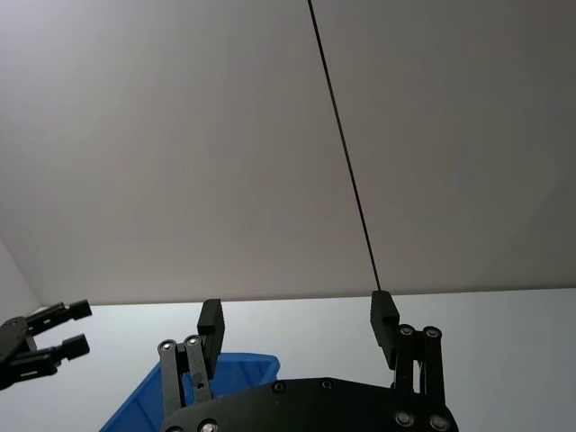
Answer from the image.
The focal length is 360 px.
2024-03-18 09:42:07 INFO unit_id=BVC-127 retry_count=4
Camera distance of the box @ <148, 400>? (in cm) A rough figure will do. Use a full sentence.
The depth of the box @ <148, 400> is 44 cm.
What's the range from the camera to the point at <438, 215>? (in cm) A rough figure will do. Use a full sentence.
Relative to the camera, the point at <438, 215> sits at a depth of 51 cm.
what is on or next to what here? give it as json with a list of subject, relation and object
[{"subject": "blue bin", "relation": "on", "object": "white surface"}, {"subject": "white surface", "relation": "in front of", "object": "plain wall"}]
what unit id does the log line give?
BVC-127
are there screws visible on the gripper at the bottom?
yes, several
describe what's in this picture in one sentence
a black two-fingered gripper reaches over a white surface with a blue bin on it, with another black gripper at the left edge and a plain wall behind that has a thin dark line running down it.
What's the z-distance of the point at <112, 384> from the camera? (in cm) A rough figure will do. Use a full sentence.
Measured from the camera, the point at <112, 384> is 58 cm away.
